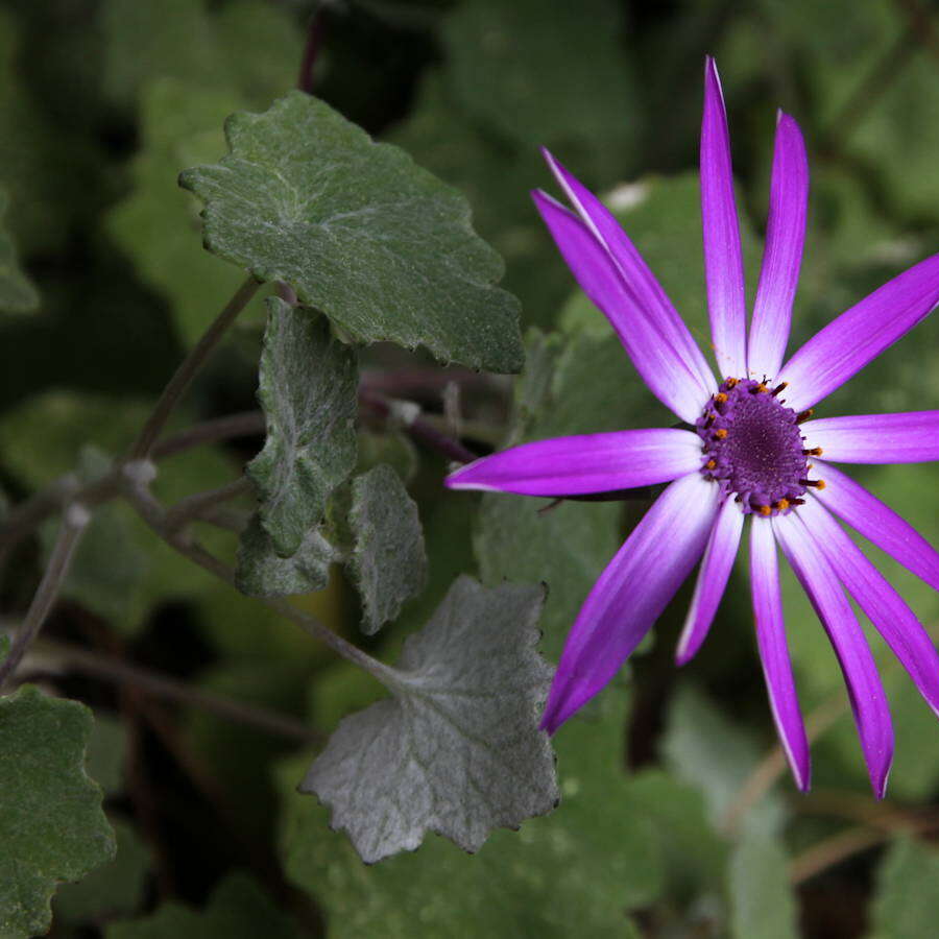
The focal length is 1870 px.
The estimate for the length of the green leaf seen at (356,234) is 1.0 inches.
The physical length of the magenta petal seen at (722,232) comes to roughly 0.8 inches.
